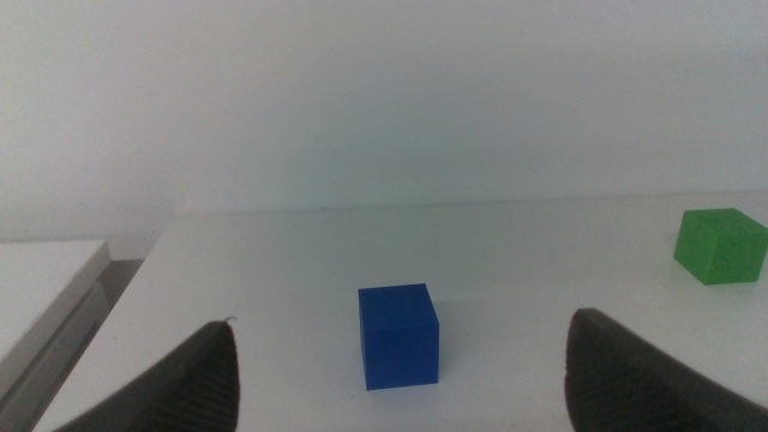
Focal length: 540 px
To get the green cube at 721,246 centred in the shot as soon as possible, should the camera turn left or right?
[1] left [2] right
Answer: [2]
Sweeping across the image from its left edge, which of the blue cube at 399,317 or the green cube at 721,246 would the gripper draw level with first?
[1] the green cube [2] the blue cube
Answer: [2]
Treating the picture as a map oriented with south at the top, which is further south: the green cube at 721,246 or the blue cube at 399,317?
[1] the green cube [2] the blue cube
Answer: [1]
